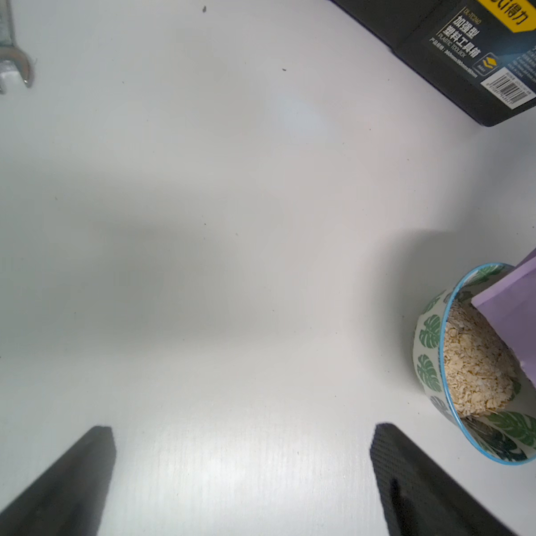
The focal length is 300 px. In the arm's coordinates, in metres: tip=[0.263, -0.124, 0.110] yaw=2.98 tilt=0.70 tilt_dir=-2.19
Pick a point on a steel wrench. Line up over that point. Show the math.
Steel wrench: at (2, 60)
Going straight down, the gripper lands at: (187, 377)
Offset right in the image ~ -0.109 m
Offset up in the image ~ 0.171 m
Image right, in the arm's axes = (cos(yaw), sin(yaw)) = (cos(2.98), sin(2.98)) = (-0.987, 0.161)
Image up, in the arm's axes = (-sin(yaw), cos(yaw)) = (-0.161, -0.987)
Move = offset right * image right + offset up * image up = -0.109 * (-0.987, 0.161) + 0.171 * (-0.161, -0.987) = (0.080, -0.186) m
Target = tip + move = (0.263, -0.124) + (0.080, -0.186) = (0.343, -0.310) m
Length of the move = sqrt(0.080**2 + (-0.186)**2) = 0.202 m
Already lined up (within 0.02 m)? 0.202 >= 0.02, so no
